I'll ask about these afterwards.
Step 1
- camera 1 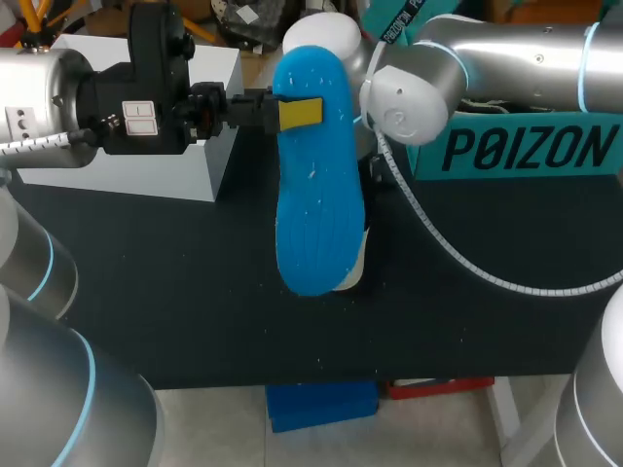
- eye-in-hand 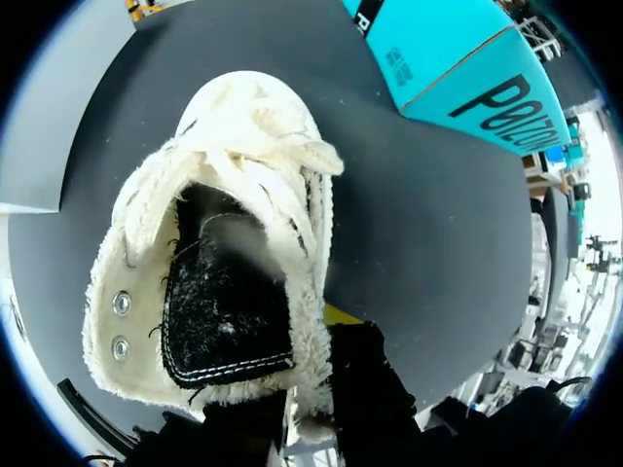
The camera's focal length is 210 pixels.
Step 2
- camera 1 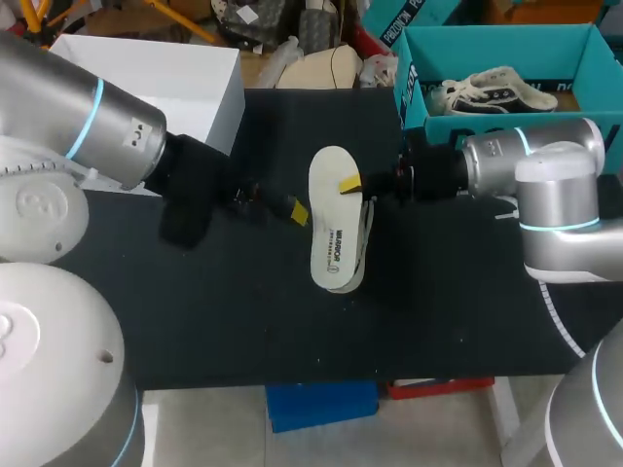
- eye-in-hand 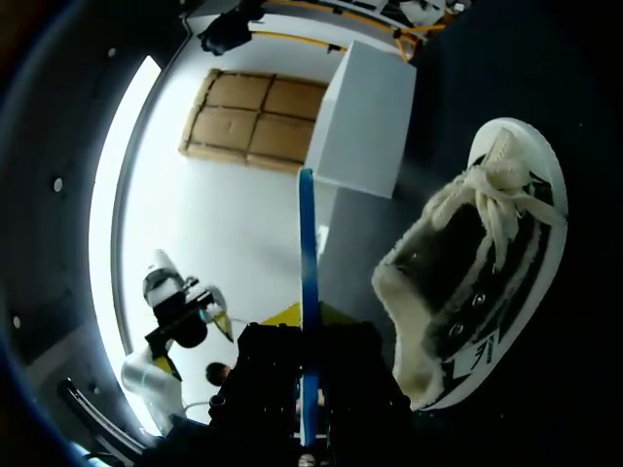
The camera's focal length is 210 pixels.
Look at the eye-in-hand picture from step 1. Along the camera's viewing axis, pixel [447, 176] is 18.0 cm out.
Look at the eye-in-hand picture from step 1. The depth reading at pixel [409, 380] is 16.6 cm.
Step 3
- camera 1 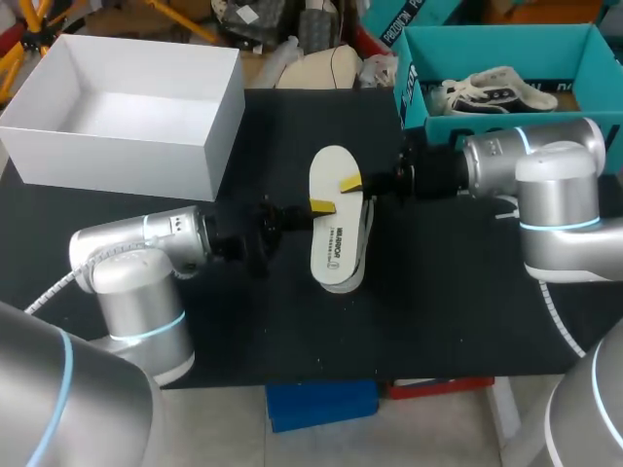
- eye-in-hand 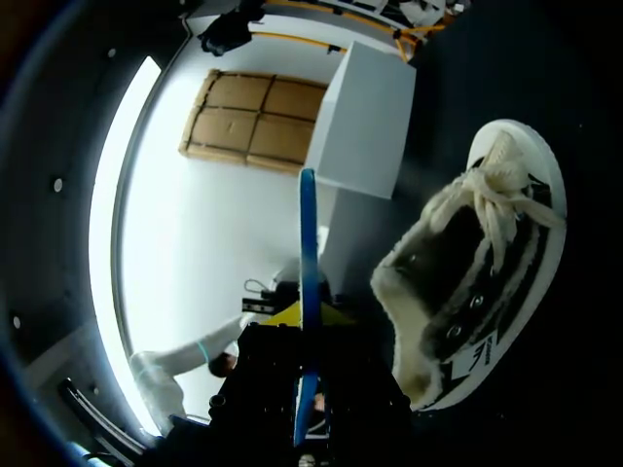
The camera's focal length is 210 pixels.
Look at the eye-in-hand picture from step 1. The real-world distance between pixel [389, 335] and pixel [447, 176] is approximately 17.1 cm.
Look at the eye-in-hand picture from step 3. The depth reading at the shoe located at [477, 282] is 7.2 cm.
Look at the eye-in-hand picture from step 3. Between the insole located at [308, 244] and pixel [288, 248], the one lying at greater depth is pixel [288, 248].
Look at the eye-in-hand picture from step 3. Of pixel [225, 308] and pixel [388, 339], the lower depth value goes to pixel [388, 339].
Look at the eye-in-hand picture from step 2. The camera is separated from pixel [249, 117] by 131.9 cm.
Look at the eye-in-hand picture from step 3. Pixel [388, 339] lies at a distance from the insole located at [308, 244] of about 24.0 cm.
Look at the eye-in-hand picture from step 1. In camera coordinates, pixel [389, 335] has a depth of 16.0 cm.
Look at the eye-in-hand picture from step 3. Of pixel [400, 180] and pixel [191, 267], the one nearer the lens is pixel [400, 180].
